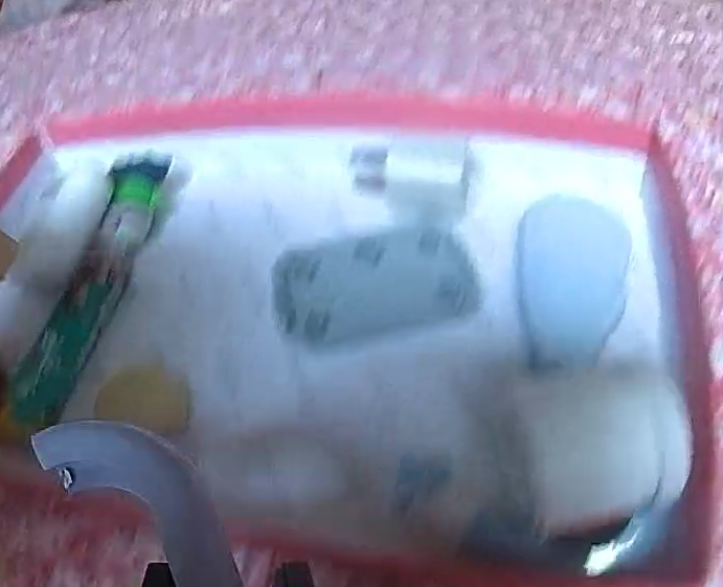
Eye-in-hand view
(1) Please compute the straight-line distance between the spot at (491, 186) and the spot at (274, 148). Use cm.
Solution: Approx. 9.2 cm.
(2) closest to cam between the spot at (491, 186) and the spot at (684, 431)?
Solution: The spot at (684, 431).
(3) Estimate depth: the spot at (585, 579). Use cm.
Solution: Approx. 13.2 cm.
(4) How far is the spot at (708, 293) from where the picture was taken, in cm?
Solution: Approx. 21.3 cm.
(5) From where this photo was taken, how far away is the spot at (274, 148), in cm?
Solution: Approx. 27.3 cm.
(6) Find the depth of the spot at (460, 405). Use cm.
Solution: Approx. 19.4 cm.
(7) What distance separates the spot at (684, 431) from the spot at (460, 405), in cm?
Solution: Approx. 7.3 cm.
